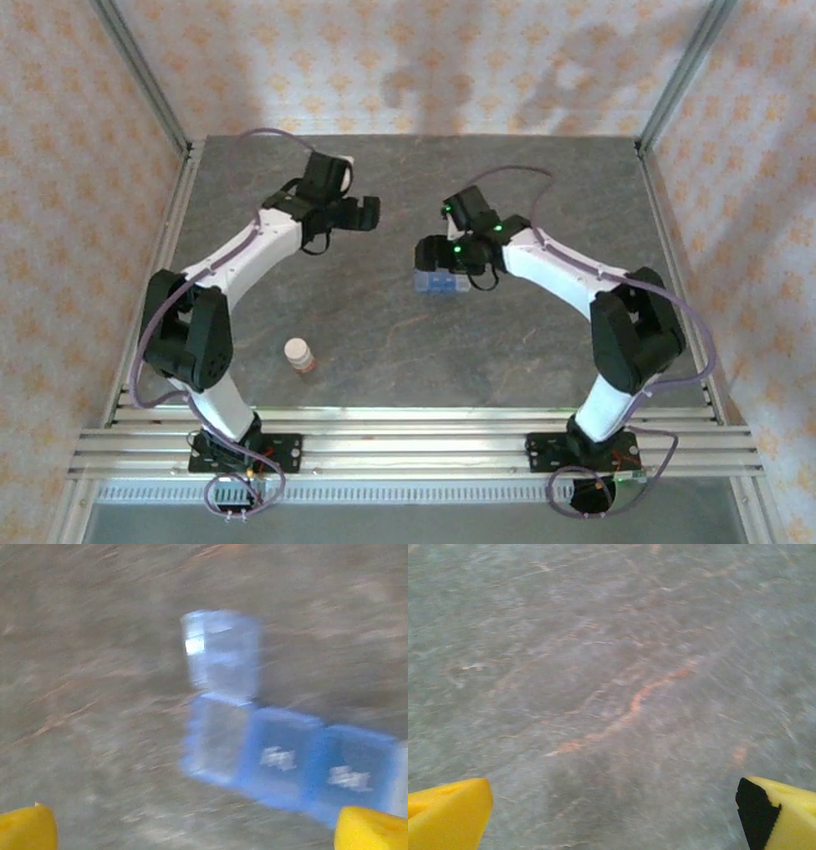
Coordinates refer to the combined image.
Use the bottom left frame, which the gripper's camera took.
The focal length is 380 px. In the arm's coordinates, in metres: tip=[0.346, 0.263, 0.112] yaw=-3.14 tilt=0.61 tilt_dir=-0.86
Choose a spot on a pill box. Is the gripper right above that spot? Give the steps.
Pill box: pixel (307, 763)
Spot straight below the gripper: (267, 764)
Offset right in the image ≈ 0.017 m
Offset up in the image ≈ 0.003 m
Image right, in the arm's axes = (cos(yaw), sin(yaw)) = (cos(-3.14), sin(-3.14)) = (-1.000, -0.002)
Image up, in the arm's axes = (-sin(yaw), cos(yaw)) = (0.002, -1.000)
Move = offset right × image right + offset up × image up = 0.017 × (-1.000, -0.002) + 0.003 × (0.002, -1.000) = (-0.017, -0.003) m
Target = tip + move = (0.346, 0.263) + (-0.017, -0.003) = (0.329, 0.260) m
Length of the move = √((-0.017)² + (-0.003)²) = 0.017 m
Lined up (within 0.02 m)? 0.017 < 0.02, so yes
